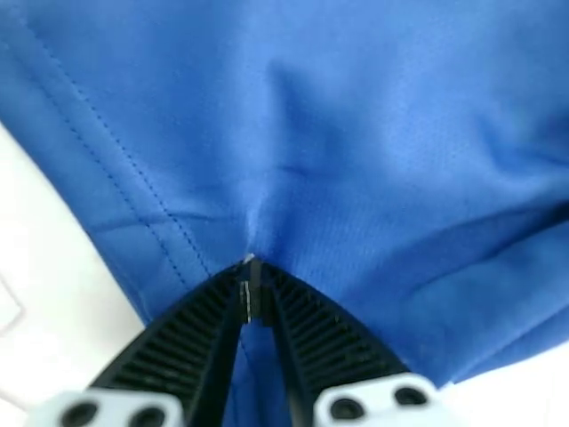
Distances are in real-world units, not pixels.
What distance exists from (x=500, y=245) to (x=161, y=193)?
0.359 ft

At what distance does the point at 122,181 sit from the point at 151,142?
14 millimetres

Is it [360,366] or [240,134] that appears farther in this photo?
[240,134]

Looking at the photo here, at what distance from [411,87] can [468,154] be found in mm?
27

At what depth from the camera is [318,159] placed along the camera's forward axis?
121mm

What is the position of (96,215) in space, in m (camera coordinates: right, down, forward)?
(-0.050, 0.002, 0.115)

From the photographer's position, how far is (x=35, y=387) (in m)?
0.136

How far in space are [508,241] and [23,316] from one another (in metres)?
0.157

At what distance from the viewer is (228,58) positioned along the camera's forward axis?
10.4 cm

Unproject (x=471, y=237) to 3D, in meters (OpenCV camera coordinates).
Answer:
(0.064, 0.010, 0.132)

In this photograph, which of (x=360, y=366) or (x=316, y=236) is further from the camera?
(x=316, y=236)

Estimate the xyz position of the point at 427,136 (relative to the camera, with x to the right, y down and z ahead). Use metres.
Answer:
(0.045, -0.021, 0.119)

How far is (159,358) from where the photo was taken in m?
0.085

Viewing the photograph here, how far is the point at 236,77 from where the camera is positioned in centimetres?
11.1

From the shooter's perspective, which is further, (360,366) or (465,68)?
(465,68)

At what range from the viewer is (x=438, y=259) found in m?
0.133

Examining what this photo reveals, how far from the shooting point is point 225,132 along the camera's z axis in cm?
11.4

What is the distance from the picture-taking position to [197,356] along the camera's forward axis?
0.086 metres

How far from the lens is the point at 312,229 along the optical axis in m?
0.126

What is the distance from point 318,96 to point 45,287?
0.325 ft
